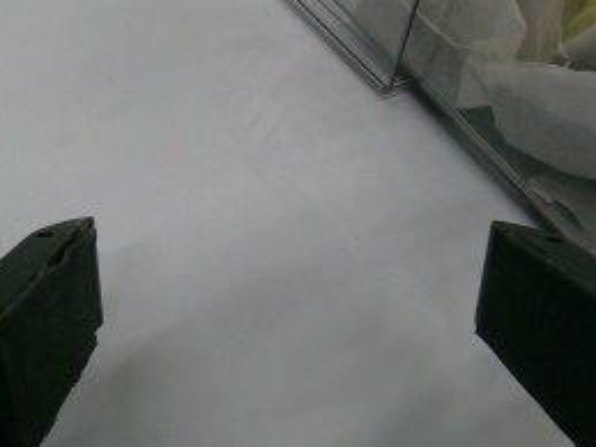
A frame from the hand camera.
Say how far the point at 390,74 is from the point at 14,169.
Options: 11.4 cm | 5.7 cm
11.4 cm
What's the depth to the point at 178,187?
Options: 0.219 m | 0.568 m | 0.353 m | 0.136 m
0.136 m
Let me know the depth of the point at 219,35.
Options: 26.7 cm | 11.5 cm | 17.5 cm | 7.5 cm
17.5 cm
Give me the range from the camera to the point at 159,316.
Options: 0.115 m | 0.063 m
0.115 m
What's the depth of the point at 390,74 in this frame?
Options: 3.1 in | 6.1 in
6.1 in
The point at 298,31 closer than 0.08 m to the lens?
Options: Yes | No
No
